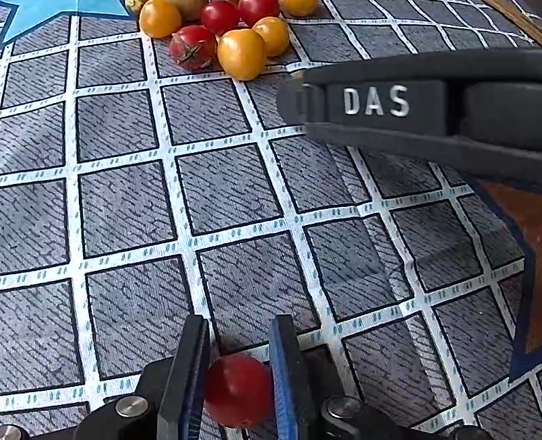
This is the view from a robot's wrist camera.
**Question:** Need depth of the surface at (17,436) from the camera. (in centimetres)
**Answer:** 5.9 cm

**Question:** Need depth of the surface at (207,416) from the camera. (in centimetres)
**Answer:** 11.5 cm

**Question:** Need depth of the surface at (325,405) from the camera. (in centimetres)
**Answer:** 7.9 cm

